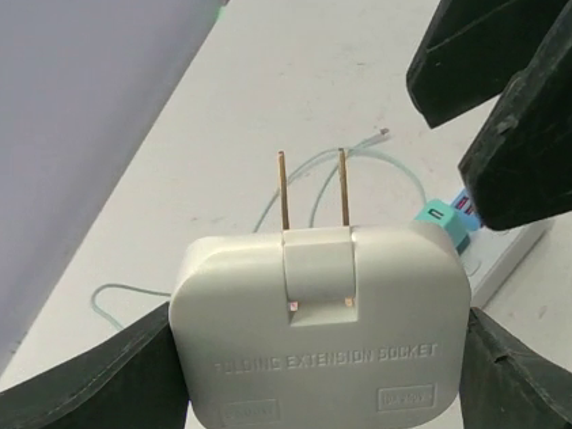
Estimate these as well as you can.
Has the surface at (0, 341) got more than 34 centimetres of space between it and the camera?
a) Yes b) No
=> a
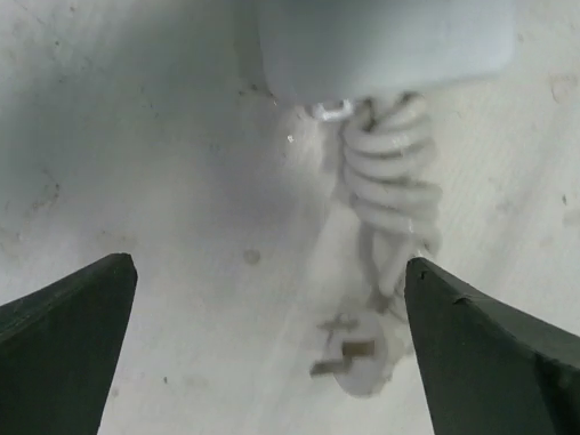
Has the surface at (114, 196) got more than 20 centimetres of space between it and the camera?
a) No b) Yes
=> a
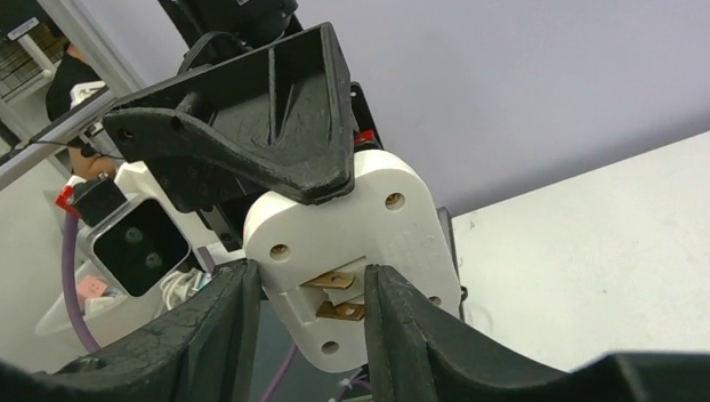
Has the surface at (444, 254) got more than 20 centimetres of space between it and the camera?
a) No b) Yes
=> a
